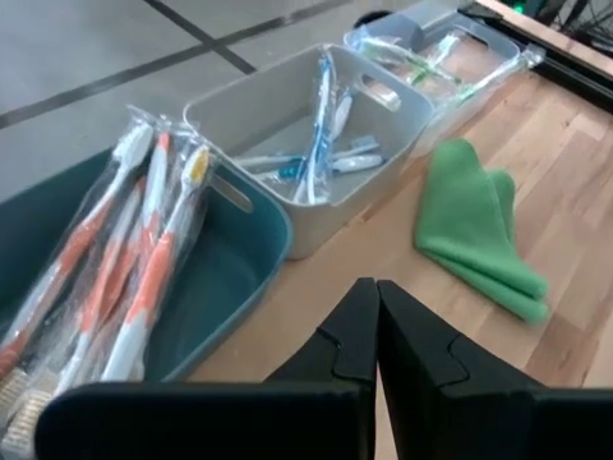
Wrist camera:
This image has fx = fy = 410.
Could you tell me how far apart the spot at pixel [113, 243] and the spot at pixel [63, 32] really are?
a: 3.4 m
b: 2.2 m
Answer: b
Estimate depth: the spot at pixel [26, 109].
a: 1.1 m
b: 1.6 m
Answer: b
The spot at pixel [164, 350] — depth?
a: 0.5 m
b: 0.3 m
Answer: b
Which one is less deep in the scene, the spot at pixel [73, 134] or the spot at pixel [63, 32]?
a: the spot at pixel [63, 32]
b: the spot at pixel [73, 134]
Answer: b
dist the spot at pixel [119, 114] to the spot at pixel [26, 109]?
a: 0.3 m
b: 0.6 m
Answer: a
